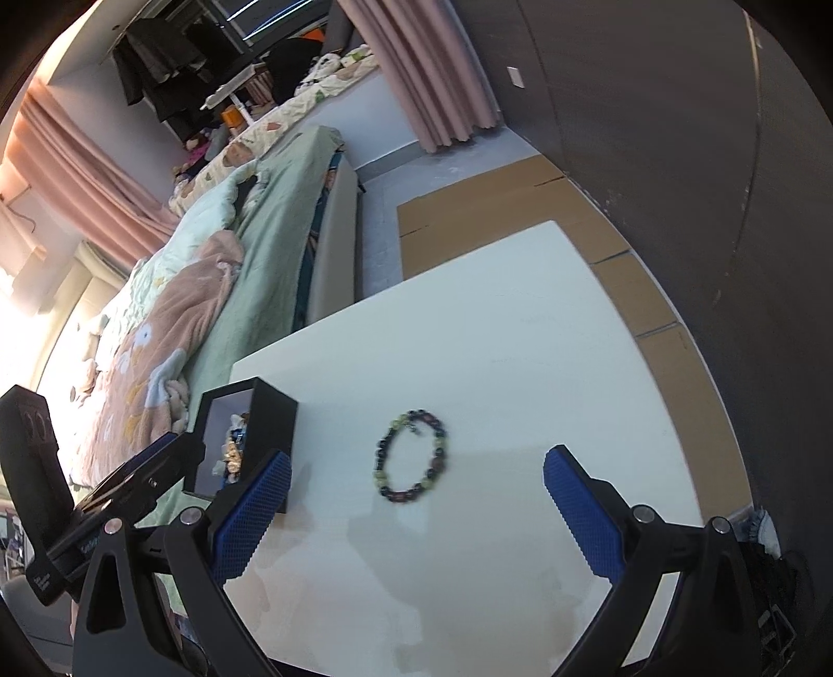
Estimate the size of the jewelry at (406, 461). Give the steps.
Real span ≈ 7.2 cm
Endpoints: (384, 497), (435, 417)
Span in the image = √((435 − 384)² + (497 − 417)²) = 95 px
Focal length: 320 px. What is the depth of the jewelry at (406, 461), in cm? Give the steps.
Depth = focal length × real span ÷ span in the image = 320 × 7.2 ÷ 95 = 24.3 cm
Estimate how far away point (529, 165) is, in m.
1.09
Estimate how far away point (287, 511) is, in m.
0.26
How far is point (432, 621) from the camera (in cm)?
16.3
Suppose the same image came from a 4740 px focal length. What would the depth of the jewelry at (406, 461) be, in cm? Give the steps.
Depth = focal length × real span ÷ span in the image = 4740 × 7.2 ÷ 95 = 359.2 cm
